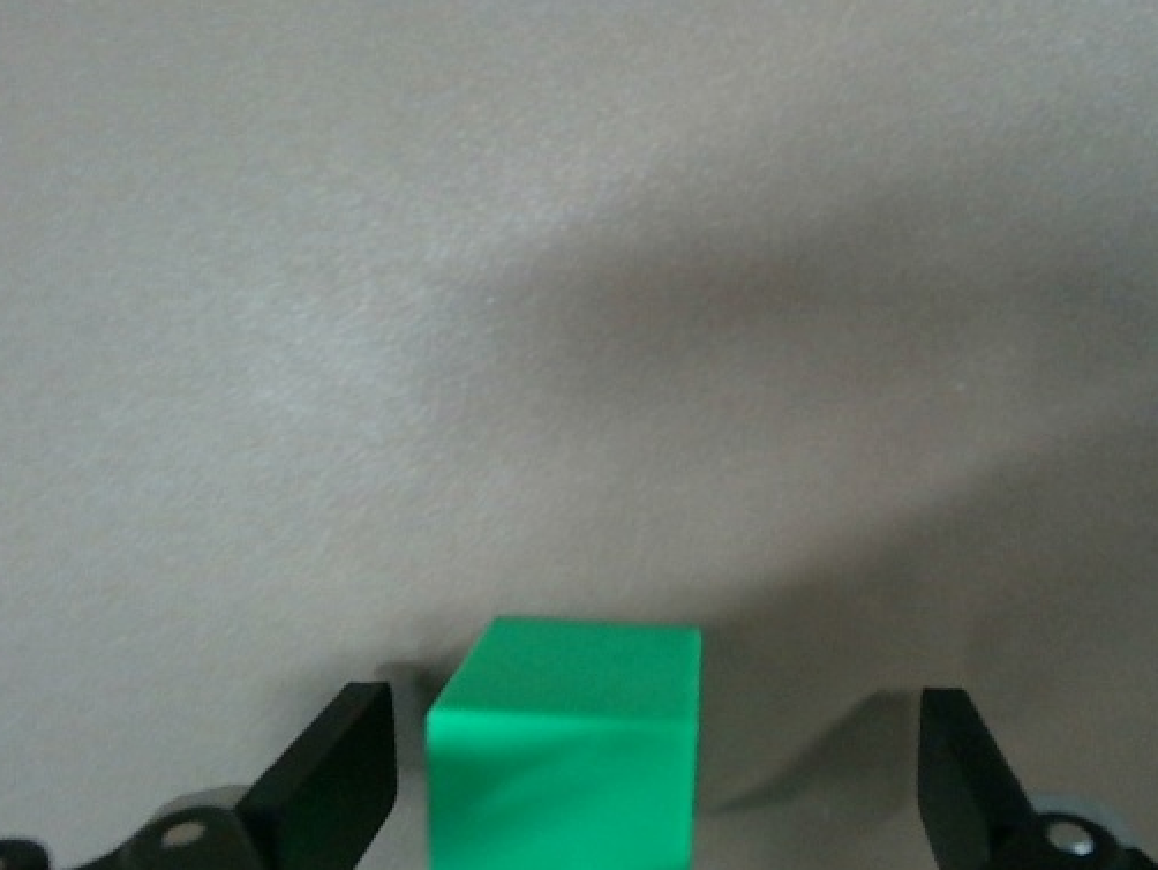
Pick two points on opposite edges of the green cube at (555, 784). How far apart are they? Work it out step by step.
Actual span ≈ 3.6 cm
Endpoints: (430, 784), (695, 784)
Apparent span = 695 − 430 = 265 px
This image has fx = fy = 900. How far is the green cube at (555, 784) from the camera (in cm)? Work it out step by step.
Distance = focal length × actual span ÷ apparent span = 900 × 3.6 ÷ 265 = 12.2 cm
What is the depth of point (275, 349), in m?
0.143
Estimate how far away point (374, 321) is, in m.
0.143
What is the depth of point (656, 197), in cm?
14.0
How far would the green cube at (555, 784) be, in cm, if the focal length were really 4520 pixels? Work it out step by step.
Distance = focal length × actual span ÷ apparent span = 4520 × 3.6 ÷ 265 = 61.4 cm
